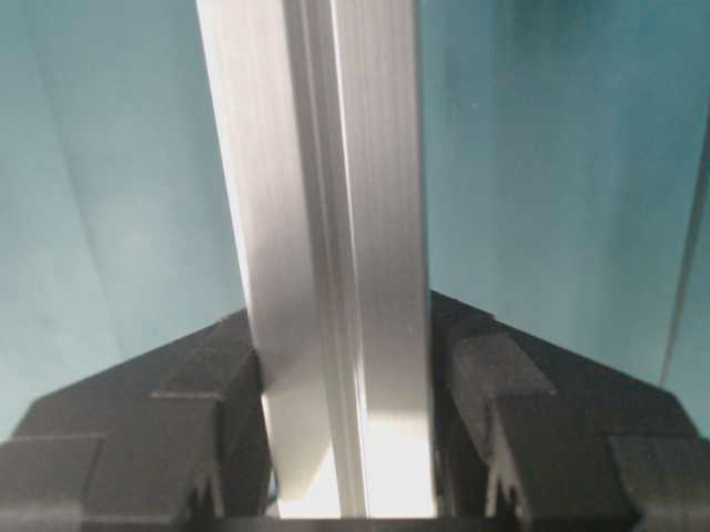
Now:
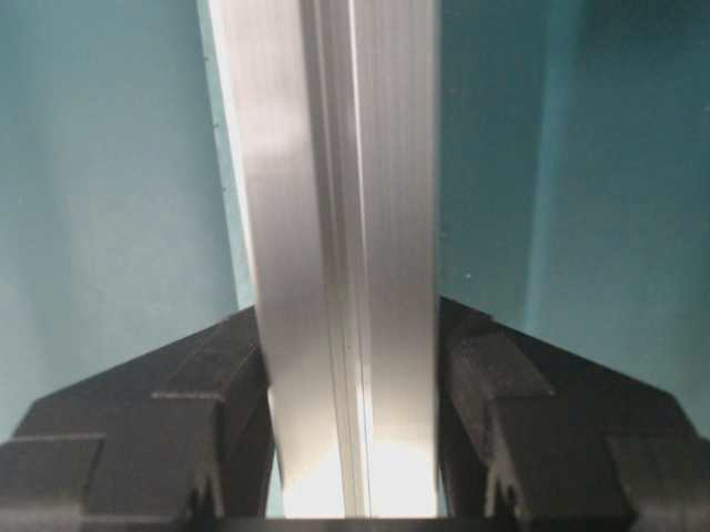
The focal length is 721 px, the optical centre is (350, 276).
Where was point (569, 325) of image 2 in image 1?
[535, 128]
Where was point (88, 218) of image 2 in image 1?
hidden
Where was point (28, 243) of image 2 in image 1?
[188, 77]
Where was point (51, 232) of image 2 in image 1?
[203, 69]
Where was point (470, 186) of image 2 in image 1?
[467, 30]
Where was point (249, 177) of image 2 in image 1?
moved
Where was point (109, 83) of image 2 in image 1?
out of view
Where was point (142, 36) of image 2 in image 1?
out of view
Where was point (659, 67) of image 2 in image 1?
out of view
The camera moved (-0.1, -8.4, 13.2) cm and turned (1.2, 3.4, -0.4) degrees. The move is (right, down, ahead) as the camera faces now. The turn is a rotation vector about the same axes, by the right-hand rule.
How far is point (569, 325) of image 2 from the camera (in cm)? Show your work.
Same point in image 1: (535, 128)
Lens distortion: small
Corrected for the turn = (535, 128) rotated by (-1.2, -3.4, 0.4) degrees = (490, 147)
Shift in y = 147 - 325 = -178 px
Pixels from centre = 147 - 276 = -129 px
Depth = (focal length · move down - pixels from centre · move ahead) / shift = (721 · (-8.4) - (-129) · 13.2) / (-178) = (-6056.4 - (-1702.8)) / (-178) = -4353.6 / (-178) = 24.5 cm
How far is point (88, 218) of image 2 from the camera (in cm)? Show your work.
Same point in image 1: hidden, so can't triangulate
Depth ≈ 22.6 cm
